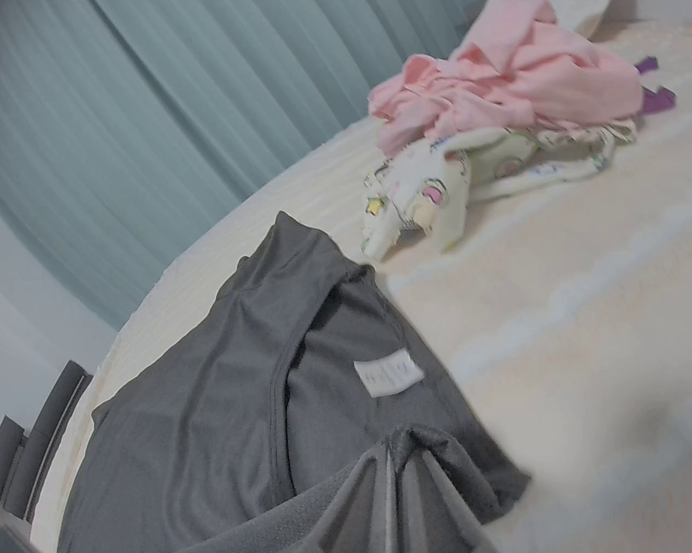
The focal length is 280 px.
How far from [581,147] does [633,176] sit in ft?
0.14

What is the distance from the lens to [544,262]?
0.13 metres

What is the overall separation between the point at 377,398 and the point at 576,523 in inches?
4.04

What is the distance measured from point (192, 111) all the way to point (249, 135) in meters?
0.34

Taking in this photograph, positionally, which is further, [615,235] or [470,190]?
[470,190]

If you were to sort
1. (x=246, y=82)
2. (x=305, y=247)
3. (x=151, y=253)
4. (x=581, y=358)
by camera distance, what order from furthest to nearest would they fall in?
(x=151, y=253)
(x=246, y=82)
(x=305, y=247)
(x=581, y=358)

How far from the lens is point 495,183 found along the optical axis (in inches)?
7.70

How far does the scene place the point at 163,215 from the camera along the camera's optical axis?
62.96 inches

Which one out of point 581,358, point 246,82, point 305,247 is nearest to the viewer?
point 581,358

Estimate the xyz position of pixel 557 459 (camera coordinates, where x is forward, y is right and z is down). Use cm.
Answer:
(7.0, 7.3, 6.4)

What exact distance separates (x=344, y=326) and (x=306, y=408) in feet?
0.19

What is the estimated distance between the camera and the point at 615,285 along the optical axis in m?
0.10

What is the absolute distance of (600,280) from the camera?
103 millimetres

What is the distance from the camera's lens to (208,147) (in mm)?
1413

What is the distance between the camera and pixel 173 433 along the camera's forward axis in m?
0.22

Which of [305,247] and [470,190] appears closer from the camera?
[470,190]

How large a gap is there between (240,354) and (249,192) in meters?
1.50

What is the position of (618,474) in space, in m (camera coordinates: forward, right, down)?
(0.052, 0.087, 0.064)

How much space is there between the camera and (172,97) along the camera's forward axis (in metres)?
1.25

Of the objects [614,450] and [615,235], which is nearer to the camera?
[614,450]

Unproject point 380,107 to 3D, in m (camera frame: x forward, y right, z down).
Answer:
(0.288, 0.033, -0.187)

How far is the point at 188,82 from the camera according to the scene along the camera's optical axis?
1212mm

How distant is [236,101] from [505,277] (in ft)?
5.21
